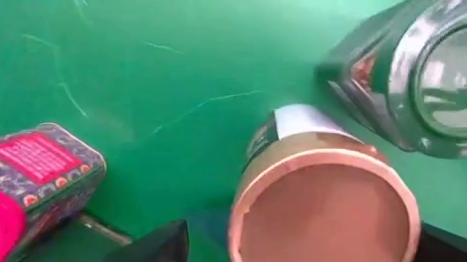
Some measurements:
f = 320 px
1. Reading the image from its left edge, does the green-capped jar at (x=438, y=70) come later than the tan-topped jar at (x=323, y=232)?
Yes
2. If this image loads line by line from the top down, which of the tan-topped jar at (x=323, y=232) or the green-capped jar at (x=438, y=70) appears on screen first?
The green-capped jar
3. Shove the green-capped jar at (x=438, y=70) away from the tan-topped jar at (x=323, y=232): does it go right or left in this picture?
Right
